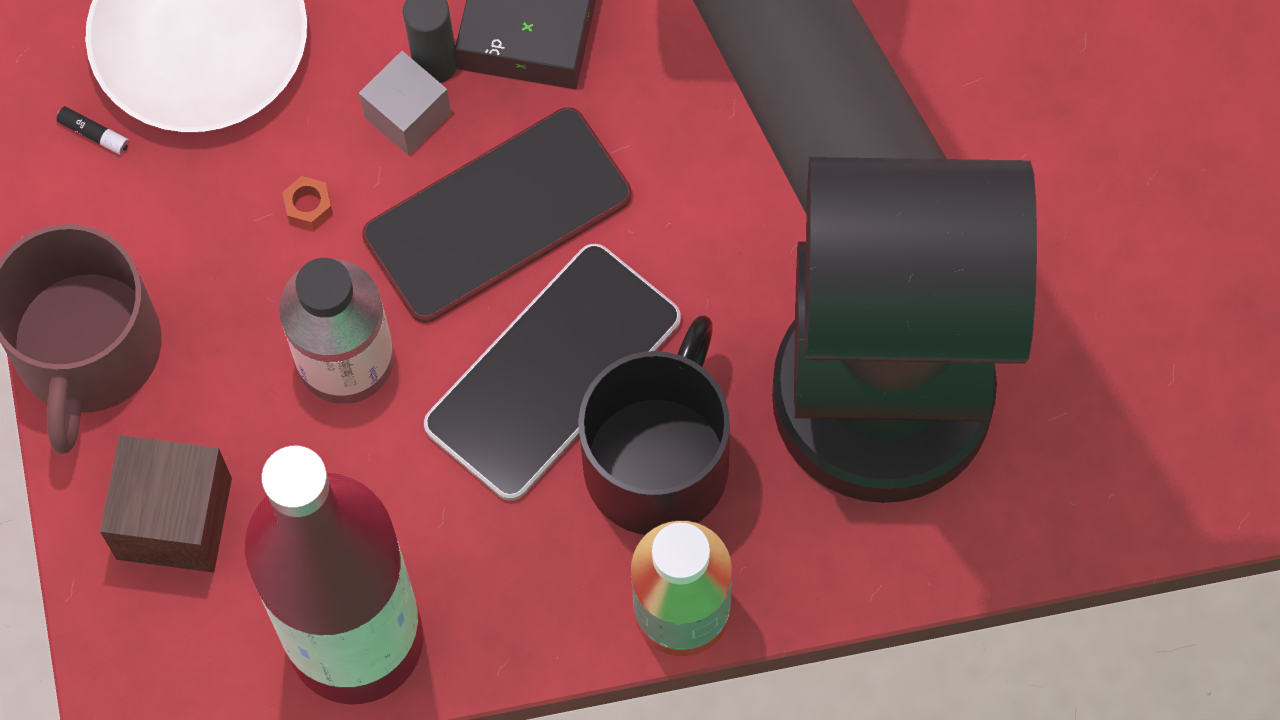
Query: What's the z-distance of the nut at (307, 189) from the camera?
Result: 1.99 metres
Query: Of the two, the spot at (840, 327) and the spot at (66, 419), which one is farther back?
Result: the spot at (66, 419)
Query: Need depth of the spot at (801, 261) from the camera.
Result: 1.81 metres
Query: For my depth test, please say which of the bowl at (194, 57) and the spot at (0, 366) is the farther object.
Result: the spot at (0, 366)
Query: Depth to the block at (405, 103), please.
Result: 1.98 metres
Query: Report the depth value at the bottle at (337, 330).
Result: 1.87 metres
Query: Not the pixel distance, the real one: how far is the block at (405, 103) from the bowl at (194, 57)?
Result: 0.14 metres
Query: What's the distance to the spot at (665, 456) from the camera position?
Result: 1.94 metres
